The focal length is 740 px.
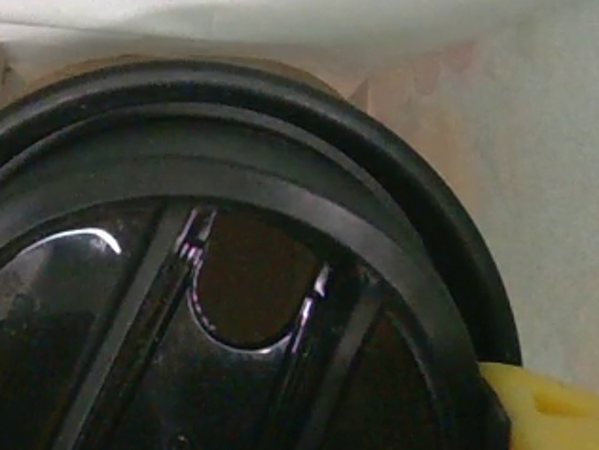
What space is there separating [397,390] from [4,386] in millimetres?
43

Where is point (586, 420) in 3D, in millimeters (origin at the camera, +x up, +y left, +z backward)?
(-20, -29, -83)

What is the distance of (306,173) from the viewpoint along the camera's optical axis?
0.08 meters

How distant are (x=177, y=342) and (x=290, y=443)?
17 millimetres

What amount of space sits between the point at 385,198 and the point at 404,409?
0.081 ft

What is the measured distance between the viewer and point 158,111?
0.284 ft

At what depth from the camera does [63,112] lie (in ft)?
0.27

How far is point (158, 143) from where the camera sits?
79mm

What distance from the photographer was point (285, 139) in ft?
0.29

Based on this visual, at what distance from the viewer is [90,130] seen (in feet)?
0.28

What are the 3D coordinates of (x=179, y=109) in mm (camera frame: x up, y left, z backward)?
(14, 14, -87)

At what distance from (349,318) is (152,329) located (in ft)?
0.07

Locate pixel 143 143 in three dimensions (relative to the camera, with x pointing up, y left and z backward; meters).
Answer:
(0.009, 0.017, -0.079)

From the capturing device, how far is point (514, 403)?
8.6cm

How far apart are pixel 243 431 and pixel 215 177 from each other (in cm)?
3.0

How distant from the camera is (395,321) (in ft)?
0.28

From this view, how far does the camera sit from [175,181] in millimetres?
76

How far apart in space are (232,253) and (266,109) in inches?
0.75
